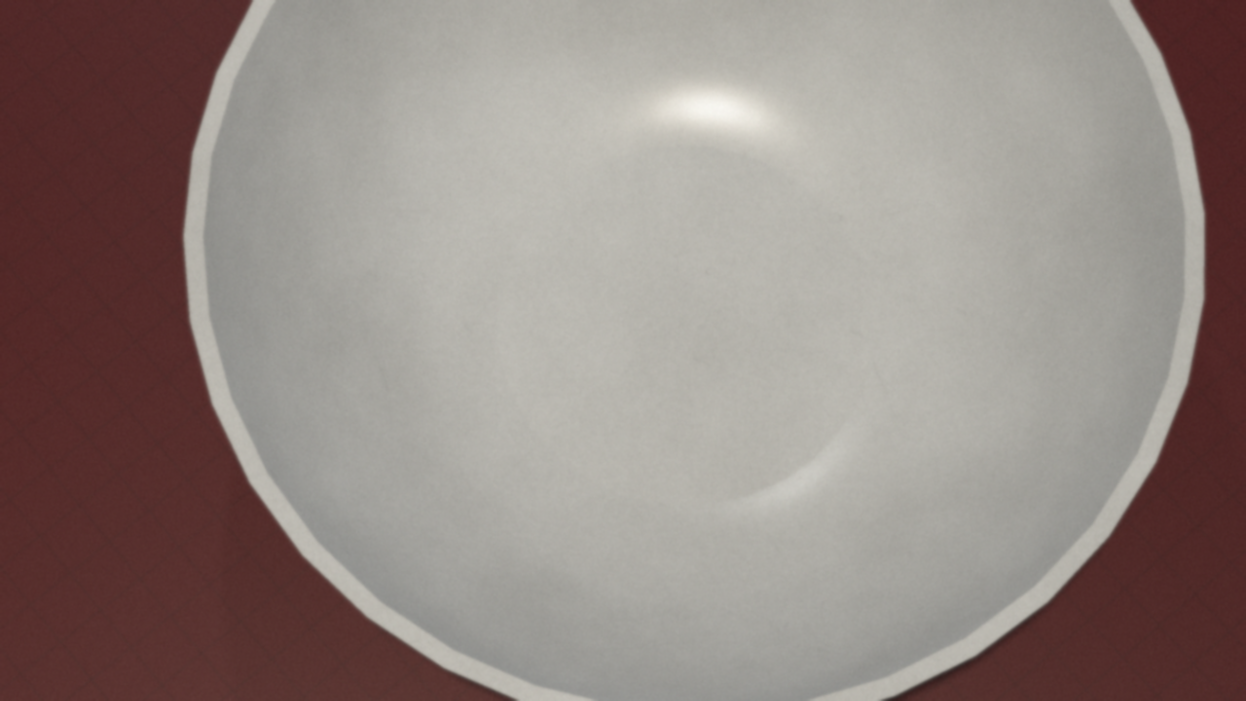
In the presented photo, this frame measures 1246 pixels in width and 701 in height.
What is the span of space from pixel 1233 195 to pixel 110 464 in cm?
20.2

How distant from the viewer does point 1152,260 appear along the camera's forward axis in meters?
0.501

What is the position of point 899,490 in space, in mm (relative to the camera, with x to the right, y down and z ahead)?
(47, 24, 526)

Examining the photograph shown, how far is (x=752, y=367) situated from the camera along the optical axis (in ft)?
1.762

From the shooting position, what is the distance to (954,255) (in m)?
0.538

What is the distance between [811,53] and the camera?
545 millimetres

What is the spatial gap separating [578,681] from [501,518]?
4.7 centimetres

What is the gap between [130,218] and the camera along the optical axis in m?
0.548

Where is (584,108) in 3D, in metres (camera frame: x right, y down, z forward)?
(-0.007, -0.042, 0.549)

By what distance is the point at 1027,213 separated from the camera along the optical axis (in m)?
0.529

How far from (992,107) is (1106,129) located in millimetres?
26

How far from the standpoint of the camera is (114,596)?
20.80 inches

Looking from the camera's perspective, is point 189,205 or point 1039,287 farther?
point 1039,287

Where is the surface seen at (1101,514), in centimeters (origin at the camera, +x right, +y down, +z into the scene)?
(7.3, 2.5, 47.8)

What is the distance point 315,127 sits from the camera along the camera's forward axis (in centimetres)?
52.0

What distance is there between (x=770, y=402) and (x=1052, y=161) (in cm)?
6.3

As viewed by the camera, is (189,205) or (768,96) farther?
(768,96)

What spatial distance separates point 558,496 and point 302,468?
5.3 cm

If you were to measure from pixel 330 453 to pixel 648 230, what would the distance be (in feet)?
0.244

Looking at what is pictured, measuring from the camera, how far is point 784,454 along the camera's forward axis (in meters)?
0.533
